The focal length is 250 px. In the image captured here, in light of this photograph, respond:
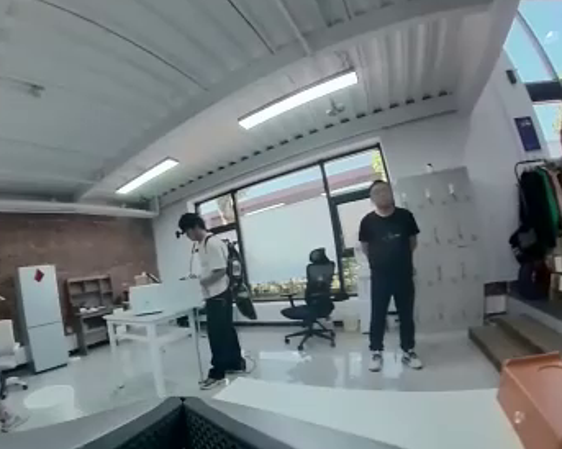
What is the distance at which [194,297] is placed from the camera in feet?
6.37

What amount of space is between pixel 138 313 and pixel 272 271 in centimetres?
283.4

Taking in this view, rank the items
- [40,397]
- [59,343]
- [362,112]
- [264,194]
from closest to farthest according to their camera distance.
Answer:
1. [40,397]
2. [59,343]
3. [362,112]
4. [264,194]

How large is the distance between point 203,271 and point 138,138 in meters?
1.97

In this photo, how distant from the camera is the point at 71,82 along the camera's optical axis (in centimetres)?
154.5

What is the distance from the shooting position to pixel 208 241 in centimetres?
213.2

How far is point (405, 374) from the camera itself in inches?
76.02

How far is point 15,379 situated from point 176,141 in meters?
3.77

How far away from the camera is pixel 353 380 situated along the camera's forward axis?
6.438 ft

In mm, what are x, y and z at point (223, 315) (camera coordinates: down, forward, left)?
(826, 2127, 490)

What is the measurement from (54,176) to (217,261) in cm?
278.4

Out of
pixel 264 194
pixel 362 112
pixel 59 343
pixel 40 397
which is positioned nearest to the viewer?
pixel 40 397

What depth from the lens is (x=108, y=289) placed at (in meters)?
3.62

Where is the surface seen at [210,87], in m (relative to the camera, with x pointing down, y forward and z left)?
(-1.405, 2.374, 0.612)

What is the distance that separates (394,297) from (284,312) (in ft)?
4.54

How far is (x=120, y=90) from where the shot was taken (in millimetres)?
1928

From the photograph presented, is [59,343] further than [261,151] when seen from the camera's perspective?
No

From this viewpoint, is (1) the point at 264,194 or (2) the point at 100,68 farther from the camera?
(1) the point at 264,194

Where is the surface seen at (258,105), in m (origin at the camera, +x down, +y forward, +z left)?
(-1.415, 2.963, 0.204)

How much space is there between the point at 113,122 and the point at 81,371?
315.2 cm

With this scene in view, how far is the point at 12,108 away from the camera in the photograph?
1.35m

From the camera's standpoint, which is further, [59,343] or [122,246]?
[122,246]

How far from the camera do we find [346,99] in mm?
3234
